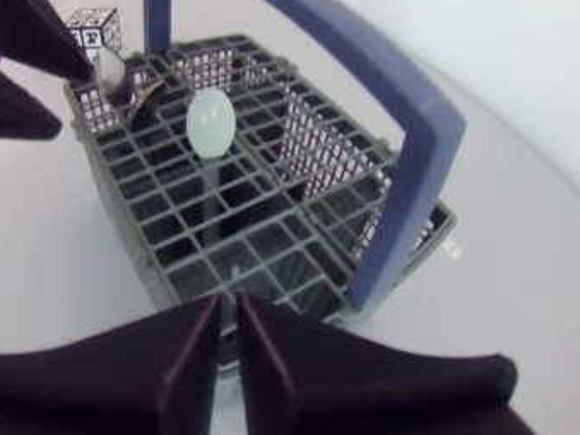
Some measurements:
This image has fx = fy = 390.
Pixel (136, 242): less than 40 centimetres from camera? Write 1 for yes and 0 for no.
1
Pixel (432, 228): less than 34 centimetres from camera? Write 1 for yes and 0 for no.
1
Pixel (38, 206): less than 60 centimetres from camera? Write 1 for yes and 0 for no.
1
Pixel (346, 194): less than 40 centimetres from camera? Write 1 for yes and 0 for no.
1
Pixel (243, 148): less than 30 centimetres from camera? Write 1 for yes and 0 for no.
1
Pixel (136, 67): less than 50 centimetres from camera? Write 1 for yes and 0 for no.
1
